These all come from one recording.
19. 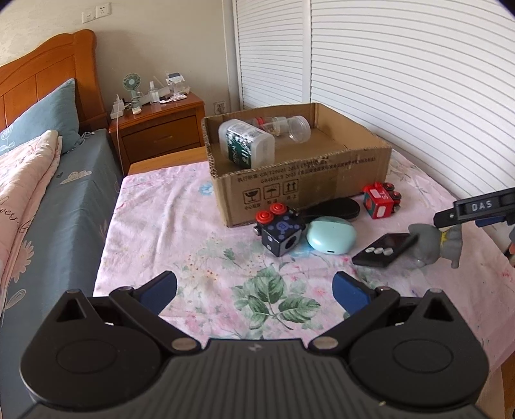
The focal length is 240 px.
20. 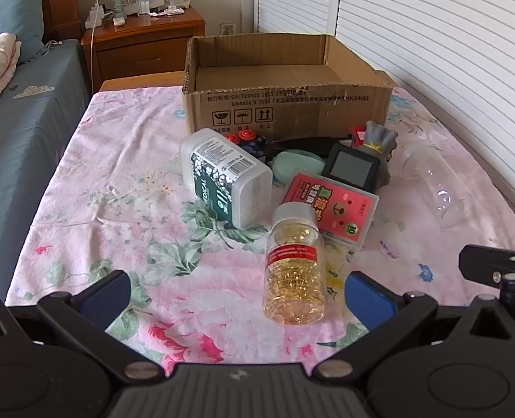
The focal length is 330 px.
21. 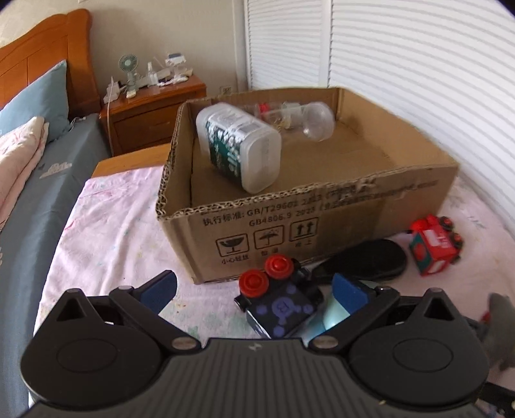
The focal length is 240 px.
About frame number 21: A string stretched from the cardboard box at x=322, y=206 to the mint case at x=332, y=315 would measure 7 cm.
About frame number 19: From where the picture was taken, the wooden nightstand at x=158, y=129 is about 103 cm away.
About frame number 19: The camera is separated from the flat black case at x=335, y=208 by 30 cm.
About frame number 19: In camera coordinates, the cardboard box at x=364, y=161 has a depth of 29 cm.
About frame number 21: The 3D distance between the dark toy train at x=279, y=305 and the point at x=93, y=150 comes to 90 cm.
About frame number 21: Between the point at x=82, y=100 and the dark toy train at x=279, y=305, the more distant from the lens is the point at x=82, y=100.
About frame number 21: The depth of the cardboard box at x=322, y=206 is 15 cm.
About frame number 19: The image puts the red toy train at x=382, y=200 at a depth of 28 cm.
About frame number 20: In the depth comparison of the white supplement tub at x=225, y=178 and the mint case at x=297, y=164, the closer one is the white supplement tub.
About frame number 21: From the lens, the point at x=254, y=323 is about 14 cm away.
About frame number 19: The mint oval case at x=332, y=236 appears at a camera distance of 26 cm.
